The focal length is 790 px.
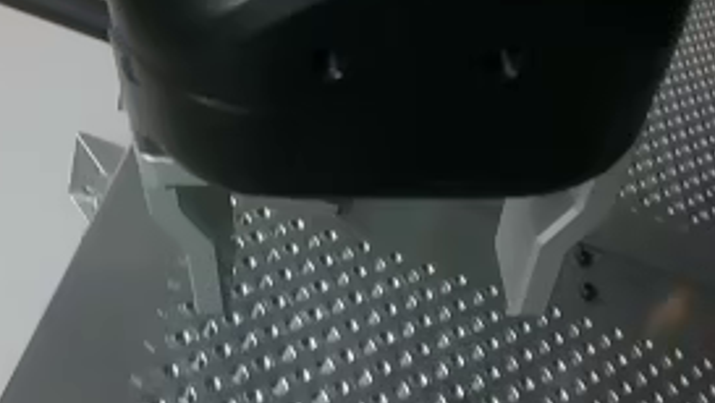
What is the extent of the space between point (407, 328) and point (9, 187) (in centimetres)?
23.5

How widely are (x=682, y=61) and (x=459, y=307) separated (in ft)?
1.486

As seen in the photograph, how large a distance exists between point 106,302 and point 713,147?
52.5cm

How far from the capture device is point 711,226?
595mm

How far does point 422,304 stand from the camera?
1.434 feet

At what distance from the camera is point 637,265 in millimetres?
532

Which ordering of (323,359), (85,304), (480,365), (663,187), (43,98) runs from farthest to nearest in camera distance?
(663,187), (43,98), (480,365), (323,359), (85,304)

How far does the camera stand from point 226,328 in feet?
1.241

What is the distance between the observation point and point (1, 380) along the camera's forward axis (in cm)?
35.3

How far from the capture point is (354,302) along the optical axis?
1.397 ft

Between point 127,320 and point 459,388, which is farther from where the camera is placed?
point 459,388

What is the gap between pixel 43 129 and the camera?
481 millimetres

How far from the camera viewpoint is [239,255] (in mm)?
416

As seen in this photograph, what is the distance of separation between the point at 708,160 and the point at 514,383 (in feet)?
1.111

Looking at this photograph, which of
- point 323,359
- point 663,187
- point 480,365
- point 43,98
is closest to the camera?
point 323,359

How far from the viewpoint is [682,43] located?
2.653 feet

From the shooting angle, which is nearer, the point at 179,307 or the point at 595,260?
the point at 179,307

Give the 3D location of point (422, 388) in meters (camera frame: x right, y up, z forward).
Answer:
(0.033, -0.094, 0.396)

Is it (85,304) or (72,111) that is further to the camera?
(72,111)

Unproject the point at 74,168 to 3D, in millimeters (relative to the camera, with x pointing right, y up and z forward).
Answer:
(-166, 19, 462)

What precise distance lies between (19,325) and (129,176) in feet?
0.325

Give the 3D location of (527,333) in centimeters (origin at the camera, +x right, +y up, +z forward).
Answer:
(9.6, -7.5, 45.1)
